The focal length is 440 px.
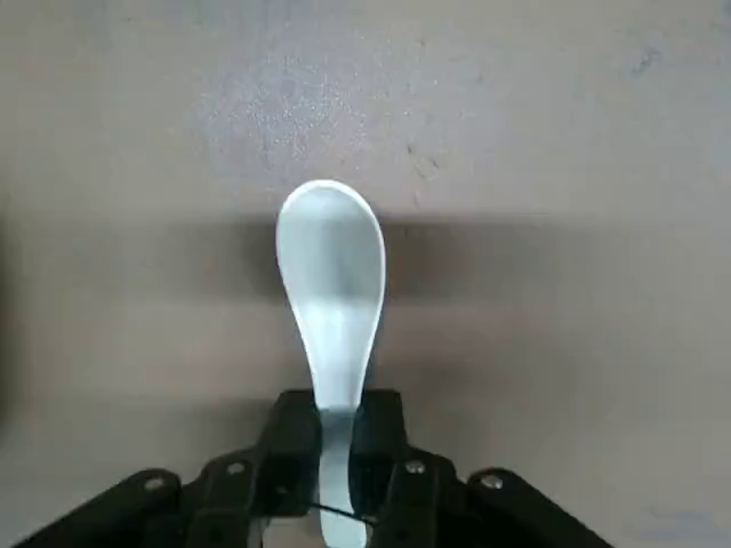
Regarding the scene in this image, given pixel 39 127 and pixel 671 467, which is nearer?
pixel 39 127

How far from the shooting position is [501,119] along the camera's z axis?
0.487 feet

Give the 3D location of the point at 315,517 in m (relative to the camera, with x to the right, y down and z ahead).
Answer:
(-0.022, 0.097, 0.179)

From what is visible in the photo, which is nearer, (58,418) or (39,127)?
(39,127)

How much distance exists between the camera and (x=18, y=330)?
16.6cm

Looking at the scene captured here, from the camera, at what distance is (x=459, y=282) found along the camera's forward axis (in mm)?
160

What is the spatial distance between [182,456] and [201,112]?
132 millimetres

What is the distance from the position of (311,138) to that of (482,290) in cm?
8.1

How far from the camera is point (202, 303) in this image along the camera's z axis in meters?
0.163

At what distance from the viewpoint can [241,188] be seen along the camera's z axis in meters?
0.154

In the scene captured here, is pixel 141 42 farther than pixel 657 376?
No

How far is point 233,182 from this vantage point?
15.4 cm

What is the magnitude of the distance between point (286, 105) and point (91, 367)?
0.404 feet

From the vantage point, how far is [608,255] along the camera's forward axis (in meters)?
0.157

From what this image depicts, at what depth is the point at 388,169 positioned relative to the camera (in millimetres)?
152

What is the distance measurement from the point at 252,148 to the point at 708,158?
156mm

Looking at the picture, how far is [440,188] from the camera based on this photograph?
0.153 meters

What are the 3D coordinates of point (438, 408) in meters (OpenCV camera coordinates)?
(0.027, 0.050, 0.170)

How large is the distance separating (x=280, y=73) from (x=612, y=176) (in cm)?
11.9

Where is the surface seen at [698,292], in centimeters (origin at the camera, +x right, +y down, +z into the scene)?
(12.0, 0.5, 15.9)

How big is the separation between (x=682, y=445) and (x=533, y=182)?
0.120 m
